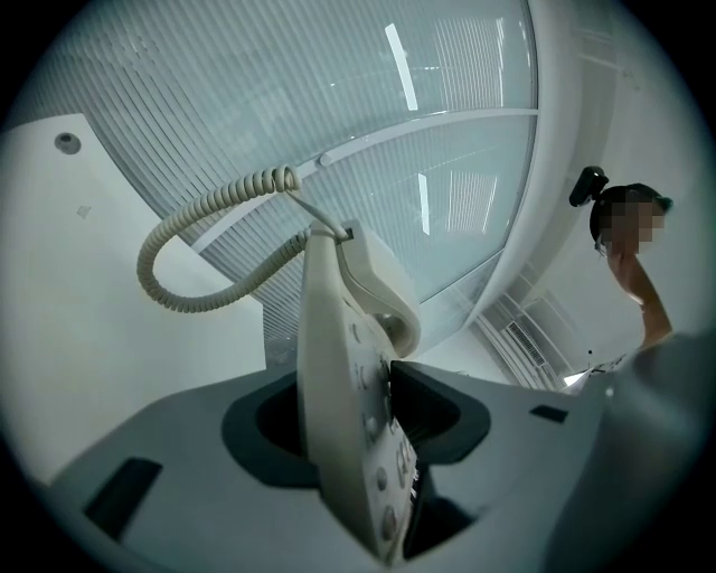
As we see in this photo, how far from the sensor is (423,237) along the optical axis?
75.0cm

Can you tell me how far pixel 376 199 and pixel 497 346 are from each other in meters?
3.653

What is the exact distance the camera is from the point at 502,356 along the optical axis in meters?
2.544

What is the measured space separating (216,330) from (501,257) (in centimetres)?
197.0

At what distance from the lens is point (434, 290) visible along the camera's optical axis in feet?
3.876

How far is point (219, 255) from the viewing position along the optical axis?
1.440 ft

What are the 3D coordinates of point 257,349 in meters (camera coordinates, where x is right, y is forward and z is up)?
(-0.295, 0.430, -0.188)

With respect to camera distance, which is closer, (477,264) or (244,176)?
(244,176)

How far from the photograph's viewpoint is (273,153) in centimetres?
31.9

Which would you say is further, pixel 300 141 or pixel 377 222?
pixel 377 222

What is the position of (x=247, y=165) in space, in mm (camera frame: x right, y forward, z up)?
(-268, 311, 289)

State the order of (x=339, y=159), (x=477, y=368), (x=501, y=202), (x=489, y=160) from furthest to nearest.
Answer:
(x=477, y=368) → (x=501, y=202) → (x=489, y=160) → (x=339, y=159)

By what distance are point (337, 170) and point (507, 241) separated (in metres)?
1.478

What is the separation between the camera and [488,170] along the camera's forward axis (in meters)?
0.589

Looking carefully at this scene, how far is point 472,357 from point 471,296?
2.124m

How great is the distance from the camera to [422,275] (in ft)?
3.186

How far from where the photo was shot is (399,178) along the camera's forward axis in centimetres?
50.1
